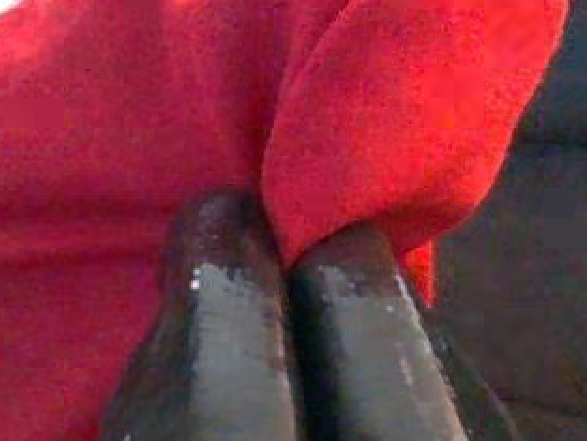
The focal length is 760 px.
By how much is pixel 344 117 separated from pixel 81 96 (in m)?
0.040

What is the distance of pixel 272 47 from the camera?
0.088m

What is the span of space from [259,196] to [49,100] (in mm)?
35

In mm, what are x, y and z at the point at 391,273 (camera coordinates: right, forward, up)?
(9, 72, -5)

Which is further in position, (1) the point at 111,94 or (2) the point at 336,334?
(1) the point at 111,94

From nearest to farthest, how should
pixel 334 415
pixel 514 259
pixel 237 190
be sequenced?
pixel 334 415 < pixel 237 190 < pixel 514 259

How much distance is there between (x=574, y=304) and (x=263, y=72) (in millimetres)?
491

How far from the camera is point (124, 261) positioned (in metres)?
0.102

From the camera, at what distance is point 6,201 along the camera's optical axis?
9.9 centimetres

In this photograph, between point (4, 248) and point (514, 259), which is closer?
point (4, 248)

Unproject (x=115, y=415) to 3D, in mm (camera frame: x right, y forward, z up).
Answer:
(-14, 60, -16)

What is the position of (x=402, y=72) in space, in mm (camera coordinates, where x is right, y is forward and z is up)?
(11, 79, 15)

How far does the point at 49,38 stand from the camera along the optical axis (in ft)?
0.336

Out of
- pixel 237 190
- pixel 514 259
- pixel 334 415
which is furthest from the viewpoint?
pixel 514 259

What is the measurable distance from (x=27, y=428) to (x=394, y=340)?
0.174 ft

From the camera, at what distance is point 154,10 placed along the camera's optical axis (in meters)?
0.099

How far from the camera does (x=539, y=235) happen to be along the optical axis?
548 millimetres

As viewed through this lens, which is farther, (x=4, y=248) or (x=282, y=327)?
(x=4, y=248)

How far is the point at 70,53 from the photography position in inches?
3.97

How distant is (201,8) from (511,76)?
0.121ft

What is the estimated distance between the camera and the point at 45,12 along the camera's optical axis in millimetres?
105

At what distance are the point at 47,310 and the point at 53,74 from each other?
3.3 centimetres

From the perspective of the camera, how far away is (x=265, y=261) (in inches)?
2.83
